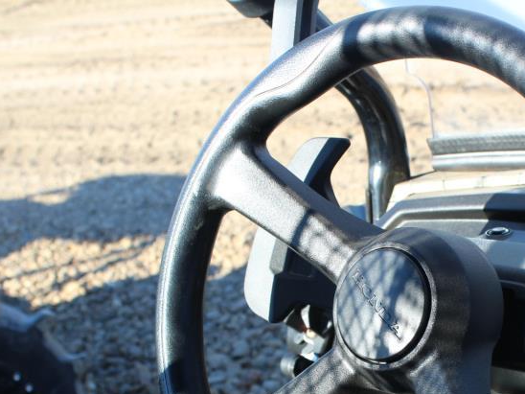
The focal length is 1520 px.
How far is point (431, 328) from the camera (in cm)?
93.8
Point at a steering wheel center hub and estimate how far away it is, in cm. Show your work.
Location: (381, 304)
Endpoints: (370, 360), (393, 248)
Apparent size = sqrt((393 - 370)**2 + (360 - 248)**2) = 114 px
Real size ~ 7.1 cm
Distance from the camera = focal length * real size / apparent size = 1520 * 7.1 / 114 = 94.7 cm
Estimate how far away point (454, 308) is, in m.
0.945
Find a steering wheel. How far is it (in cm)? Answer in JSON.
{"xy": [402, 321], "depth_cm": 94.2}
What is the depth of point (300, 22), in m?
1.166
